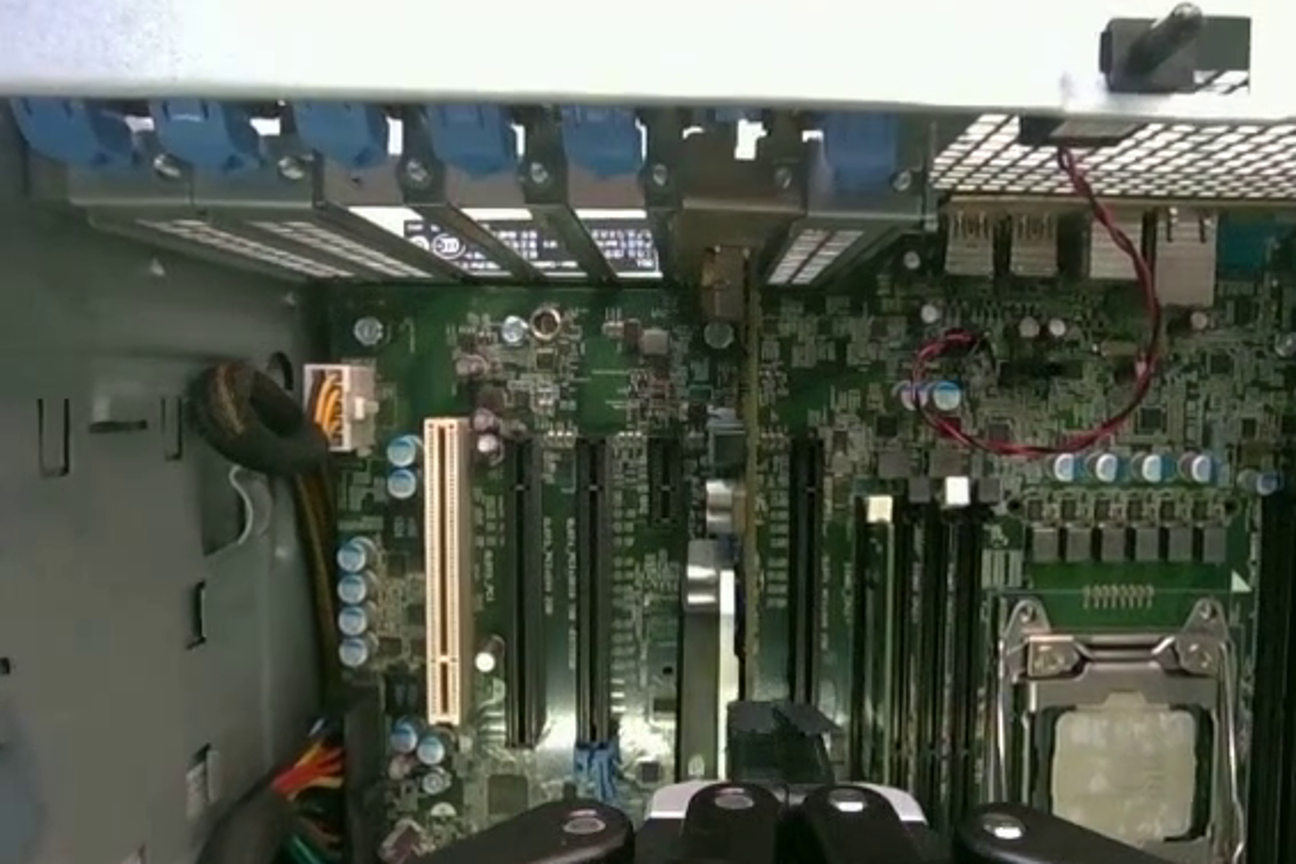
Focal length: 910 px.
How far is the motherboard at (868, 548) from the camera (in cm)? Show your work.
Physical span ≈ 27.0 cm
Edges: (342, 548), (1260, 548)
Span in pixels = 1260 − 342 = 918 px
Depth = focal length × physical span / span in pixels = 910 × 27.0 / 918 = 26.8 cm
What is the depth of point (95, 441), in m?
0.167
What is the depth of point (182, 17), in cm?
10.7
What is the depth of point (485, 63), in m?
0.109
